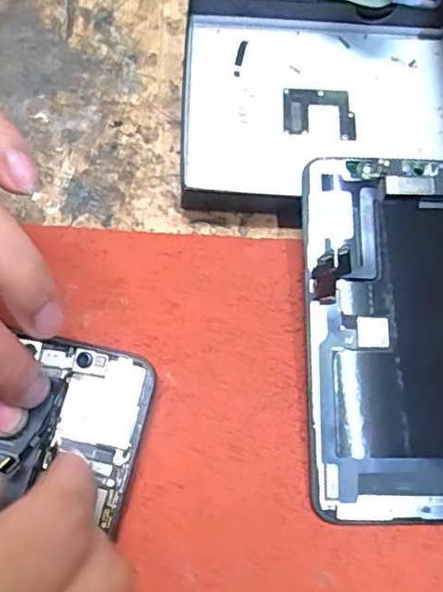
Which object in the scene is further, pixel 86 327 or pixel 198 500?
pixel 86 327

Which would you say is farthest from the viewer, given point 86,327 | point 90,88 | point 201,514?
point 90,88

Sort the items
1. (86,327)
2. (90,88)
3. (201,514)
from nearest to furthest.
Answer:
(201,514), (86,327), (90,88)

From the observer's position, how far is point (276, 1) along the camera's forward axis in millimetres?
276

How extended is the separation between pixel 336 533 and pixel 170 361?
3.45 inches

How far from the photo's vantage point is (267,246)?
0.796ft

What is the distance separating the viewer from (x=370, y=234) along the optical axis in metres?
0.230

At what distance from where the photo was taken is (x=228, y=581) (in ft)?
0.640

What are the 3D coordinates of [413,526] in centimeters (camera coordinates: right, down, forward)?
(6.9, 8.3, 20.3)

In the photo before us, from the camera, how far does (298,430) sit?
21.6 cm

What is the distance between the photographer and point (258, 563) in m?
0.198

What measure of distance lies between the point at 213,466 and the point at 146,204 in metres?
0.115

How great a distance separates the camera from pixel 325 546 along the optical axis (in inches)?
7.89

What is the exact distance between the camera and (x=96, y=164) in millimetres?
260

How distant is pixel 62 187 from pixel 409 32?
0.180 metres

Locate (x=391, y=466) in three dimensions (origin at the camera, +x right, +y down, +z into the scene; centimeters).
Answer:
(6.2, 6.2, 20.8)

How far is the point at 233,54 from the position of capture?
0.924ft

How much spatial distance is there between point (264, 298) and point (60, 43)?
0.523ft

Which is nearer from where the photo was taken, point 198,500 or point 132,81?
point 198,500

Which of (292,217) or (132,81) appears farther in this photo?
(132,81)

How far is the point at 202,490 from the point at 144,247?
100 mm

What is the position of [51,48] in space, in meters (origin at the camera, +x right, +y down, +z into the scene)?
(-0.080, -0.116, 0.279)

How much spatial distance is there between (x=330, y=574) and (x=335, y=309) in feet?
0.313
